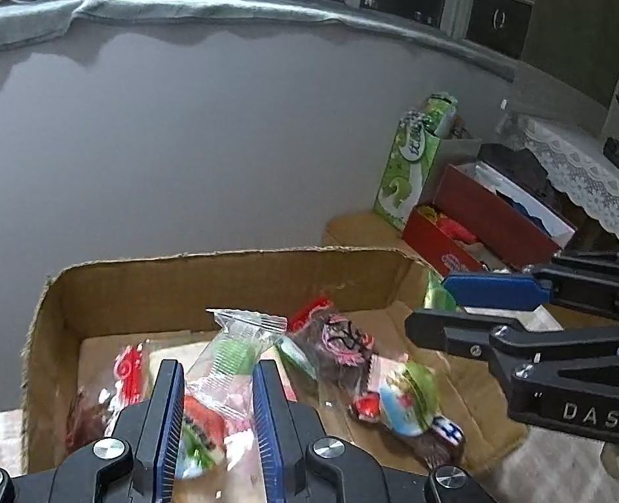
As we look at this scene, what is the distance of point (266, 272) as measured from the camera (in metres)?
0.26

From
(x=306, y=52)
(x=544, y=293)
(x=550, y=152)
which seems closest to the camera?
(x=544, y=293)

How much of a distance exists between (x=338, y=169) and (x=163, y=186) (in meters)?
0.37

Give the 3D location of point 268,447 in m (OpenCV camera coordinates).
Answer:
(-0.008, 0.045, 0.086)

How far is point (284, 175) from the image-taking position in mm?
742

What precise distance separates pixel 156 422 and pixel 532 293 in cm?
17.6

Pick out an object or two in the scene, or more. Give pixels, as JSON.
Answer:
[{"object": "clear candy bag", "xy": [226, 357]}]

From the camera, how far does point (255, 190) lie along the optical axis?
2.361 feet

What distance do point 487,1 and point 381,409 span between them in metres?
2.22

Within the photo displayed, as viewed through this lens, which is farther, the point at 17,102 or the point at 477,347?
the point at 17,102

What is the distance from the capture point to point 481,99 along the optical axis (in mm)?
984

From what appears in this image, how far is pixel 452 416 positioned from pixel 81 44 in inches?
21.97

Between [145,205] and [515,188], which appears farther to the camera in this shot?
[515,188]

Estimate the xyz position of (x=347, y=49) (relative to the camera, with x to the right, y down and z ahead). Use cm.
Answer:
(8.3, -35.5, 65.5)

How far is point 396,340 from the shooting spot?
0.31m

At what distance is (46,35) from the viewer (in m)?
0.36

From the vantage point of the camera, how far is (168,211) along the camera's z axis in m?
0.64

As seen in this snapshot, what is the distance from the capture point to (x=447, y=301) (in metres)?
0.20
